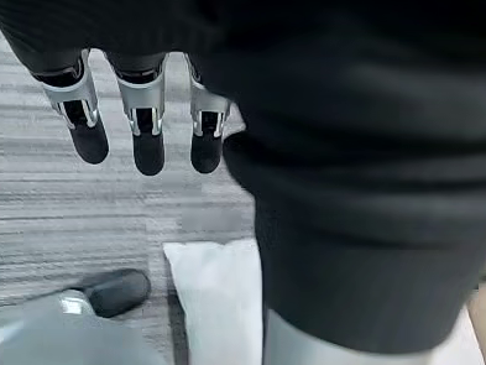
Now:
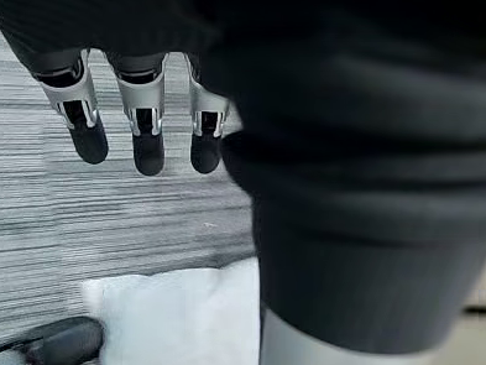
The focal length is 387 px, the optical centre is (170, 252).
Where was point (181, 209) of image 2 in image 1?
hidden
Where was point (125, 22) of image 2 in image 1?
on the gripper
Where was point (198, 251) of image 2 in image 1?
hidden
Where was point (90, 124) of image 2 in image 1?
on the gripper
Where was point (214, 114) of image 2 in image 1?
on the gripper
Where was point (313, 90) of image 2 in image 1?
on the gripper
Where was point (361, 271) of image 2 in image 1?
on the gripper
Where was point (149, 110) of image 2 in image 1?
on the gripper
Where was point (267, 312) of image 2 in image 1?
on the gripper
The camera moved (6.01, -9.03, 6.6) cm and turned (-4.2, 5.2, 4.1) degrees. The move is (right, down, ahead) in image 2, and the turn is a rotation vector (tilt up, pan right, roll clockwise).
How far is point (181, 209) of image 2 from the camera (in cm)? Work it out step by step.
Match in image 1: hidden, so can't triangulate
Depth by eye: about 62.7 cm
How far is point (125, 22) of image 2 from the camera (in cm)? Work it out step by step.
Match in image 1: it moves with the camera, so can't triangulate
Depth by eye: about 7.3 cm
